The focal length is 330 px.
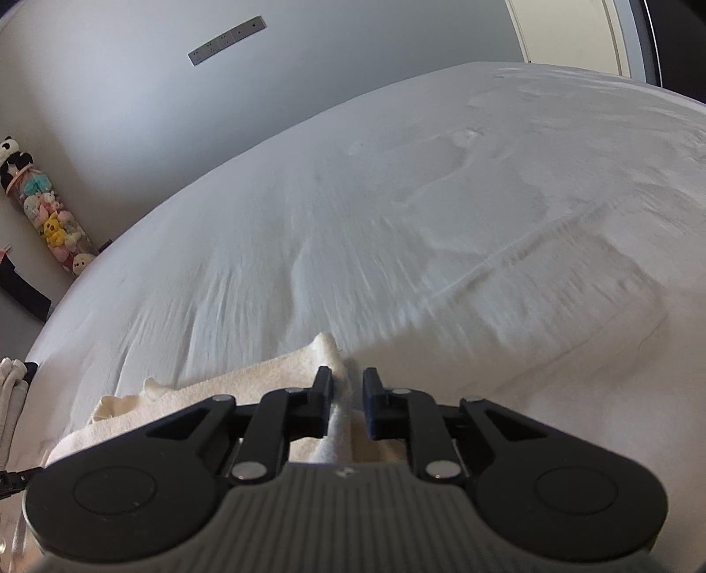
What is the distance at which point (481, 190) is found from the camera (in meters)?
0.267

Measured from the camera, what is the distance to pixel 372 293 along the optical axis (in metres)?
0.227

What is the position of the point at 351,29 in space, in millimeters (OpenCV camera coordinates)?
(3, -1423, 1321)

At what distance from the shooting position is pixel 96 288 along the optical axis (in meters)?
0.611

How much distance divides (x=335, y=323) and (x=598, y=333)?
16.4 centimetres

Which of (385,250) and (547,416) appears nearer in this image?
(547,416)

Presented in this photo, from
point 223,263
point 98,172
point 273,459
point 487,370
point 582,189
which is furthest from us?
point 98,172

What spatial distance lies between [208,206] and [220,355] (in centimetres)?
46.0

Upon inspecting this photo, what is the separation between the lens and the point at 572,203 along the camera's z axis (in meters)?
0.209

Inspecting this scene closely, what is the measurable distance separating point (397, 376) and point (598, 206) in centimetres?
20.1

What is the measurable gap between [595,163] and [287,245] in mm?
323

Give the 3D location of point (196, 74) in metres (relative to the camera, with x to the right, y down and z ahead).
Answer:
(-0.822, -1.186, 1.311)

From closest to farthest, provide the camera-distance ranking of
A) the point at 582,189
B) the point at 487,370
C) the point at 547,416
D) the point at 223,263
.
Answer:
the point at 547,416
the point at 487,370
the point at 582,189
the point at 223,263

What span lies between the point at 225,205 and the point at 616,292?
0.568m

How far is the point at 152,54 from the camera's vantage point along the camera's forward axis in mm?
1164

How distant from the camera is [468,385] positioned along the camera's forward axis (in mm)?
152

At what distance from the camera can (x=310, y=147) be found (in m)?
0.588

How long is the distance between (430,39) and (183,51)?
1356 mm

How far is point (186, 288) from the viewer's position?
0.361 metres

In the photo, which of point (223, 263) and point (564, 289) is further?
point (223, 263)

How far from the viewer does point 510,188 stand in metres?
0.252

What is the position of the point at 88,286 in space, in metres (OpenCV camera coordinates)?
(-0.711, -0.031, 0.683)

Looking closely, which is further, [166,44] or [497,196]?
[166,44]
